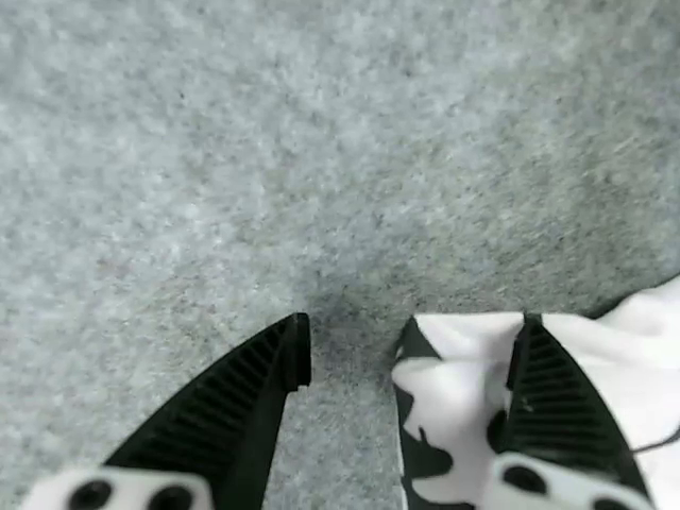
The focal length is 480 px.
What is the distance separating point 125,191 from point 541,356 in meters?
0.104

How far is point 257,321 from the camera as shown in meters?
0.129

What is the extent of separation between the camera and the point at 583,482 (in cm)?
7.4

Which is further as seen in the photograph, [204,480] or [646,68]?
[646,68]

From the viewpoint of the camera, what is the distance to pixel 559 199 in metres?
0.120

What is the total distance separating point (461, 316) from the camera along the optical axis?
0.411 ft

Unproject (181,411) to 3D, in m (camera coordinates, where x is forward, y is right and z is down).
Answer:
(0.091, -0.028, 0.030)

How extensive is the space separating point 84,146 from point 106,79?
1.7 cm

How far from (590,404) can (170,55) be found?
0.370 ft

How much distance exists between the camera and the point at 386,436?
142 millimetres

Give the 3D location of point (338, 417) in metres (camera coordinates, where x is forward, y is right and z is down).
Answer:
(0.139, 0.003, 0.048)

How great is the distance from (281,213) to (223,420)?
51 mm

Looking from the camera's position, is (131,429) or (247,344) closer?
(247,344)

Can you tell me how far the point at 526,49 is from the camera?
0.109 metres

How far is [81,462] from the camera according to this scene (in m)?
0.144

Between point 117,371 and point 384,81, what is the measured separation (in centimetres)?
10.4

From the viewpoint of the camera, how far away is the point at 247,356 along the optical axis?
110 millimetres

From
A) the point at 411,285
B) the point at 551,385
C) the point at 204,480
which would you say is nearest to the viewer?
the point at 204,480

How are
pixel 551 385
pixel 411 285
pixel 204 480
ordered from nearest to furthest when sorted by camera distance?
pixel 204 480
pixel 551 385
pixel 411 285

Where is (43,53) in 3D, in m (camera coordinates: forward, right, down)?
(0.107, -0.063, -0.044)

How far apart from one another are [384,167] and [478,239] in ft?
0.101

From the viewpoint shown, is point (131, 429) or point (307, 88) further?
point (131, 429)

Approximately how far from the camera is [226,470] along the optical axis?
0.263 ft
